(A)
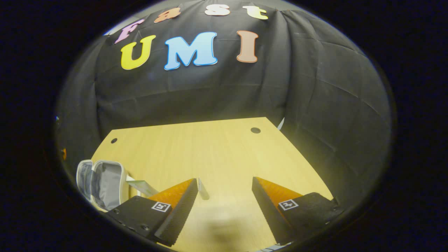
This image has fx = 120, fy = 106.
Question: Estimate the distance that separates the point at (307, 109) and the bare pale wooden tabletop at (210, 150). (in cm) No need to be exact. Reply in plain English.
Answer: My estimate is 66 cm.

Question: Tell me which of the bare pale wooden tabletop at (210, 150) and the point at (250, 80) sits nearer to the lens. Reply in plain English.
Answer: Should be the bare pale wooden tabletop at (210, 150).

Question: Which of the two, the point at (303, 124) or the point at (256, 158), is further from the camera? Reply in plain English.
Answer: Farther: the point at (303, 124)

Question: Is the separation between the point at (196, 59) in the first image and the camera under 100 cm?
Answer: yes

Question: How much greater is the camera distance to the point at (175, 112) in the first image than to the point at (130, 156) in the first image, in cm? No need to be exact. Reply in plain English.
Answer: Around 38 cm, I think.

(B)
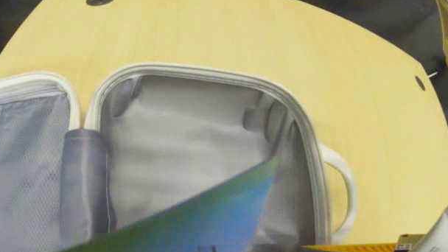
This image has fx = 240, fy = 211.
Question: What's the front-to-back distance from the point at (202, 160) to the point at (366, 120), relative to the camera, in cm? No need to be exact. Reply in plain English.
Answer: Depth difference is 14 cm.

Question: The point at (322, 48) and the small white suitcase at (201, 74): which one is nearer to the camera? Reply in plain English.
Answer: Going with the small white suitcase at (201, 74).

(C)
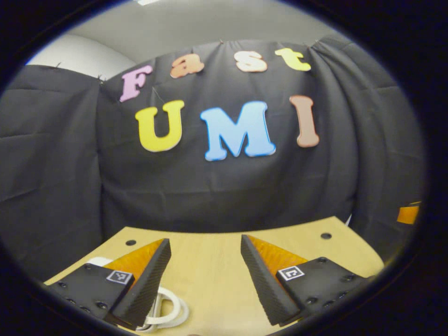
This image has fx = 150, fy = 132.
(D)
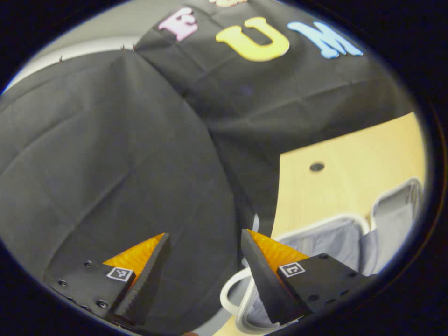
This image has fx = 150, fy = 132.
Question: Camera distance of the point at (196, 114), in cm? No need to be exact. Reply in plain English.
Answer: It's about 106 cm away.

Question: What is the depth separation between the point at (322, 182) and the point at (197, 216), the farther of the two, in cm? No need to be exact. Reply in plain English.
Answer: It's 37 cm farther away.

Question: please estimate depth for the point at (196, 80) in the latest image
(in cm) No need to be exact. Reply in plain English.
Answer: Somewhere near 84 cm.

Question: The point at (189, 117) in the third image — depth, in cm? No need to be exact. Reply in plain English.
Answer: 87 cm or so.

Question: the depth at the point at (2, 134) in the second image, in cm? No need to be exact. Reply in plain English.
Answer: Its depth is about 17 cm.

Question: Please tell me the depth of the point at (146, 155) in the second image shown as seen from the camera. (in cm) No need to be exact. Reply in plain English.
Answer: The point at (146, 155) in the second image shown sits about 26 cm away.

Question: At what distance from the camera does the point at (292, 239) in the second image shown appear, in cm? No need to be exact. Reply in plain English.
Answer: 23 cm or so.

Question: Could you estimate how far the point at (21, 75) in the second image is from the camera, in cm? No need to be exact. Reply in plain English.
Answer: I'd estimate 18 cm.

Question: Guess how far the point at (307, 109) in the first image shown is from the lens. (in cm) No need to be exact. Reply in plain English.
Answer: Its depth is about 58 cm.

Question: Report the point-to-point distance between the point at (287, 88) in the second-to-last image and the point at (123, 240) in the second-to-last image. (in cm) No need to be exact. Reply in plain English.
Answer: Roughly 143 cm in a straight line.

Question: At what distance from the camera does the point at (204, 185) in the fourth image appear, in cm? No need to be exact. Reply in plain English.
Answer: Estimated at 93 cm.

